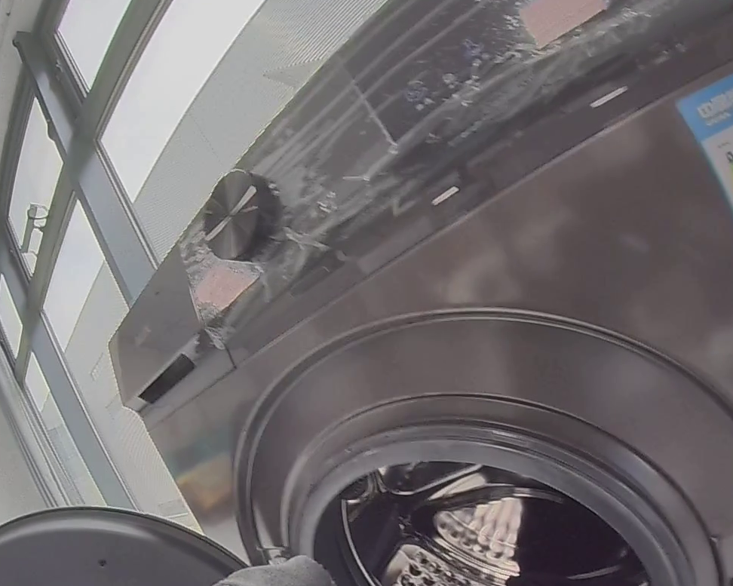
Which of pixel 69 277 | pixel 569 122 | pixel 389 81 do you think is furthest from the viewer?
pixel 69 277

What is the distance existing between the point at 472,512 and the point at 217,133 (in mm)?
1199

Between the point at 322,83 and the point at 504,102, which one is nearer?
the point at 504,102

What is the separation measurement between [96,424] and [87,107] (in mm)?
1931

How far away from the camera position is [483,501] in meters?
0.531

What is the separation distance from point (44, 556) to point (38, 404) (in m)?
3.551

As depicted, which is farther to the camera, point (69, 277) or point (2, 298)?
point (2, 298)

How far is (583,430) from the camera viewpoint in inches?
7.51

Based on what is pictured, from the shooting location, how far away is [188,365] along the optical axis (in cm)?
31.4

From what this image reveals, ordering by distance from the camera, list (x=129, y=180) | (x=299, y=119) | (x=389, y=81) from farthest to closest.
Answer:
(x=129, y=180), (x=299, y=119), (x=389, y=81)

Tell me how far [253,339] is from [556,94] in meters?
0.228

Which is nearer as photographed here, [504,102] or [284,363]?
[504,102]

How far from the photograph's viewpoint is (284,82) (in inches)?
39.57

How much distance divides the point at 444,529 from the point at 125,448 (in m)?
2.060

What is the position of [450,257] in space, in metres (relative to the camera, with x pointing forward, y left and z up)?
(0.204, -0.042, 0.018)

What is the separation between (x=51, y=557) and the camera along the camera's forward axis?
23.0cm

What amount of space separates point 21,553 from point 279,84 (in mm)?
1136

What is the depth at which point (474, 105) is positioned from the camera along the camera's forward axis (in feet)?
0.588

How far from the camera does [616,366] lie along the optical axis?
0.578 feet

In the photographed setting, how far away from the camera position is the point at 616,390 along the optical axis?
0.585 feet

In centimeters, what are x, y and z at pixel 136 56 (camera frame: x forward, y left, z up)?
(125.6, 78.3, 94.1)

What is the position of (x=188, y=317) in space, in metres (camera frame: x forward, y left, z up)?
(0.296, 0.142, -0.016)

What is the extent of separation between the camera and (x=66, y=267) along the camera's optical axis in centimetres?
182.9
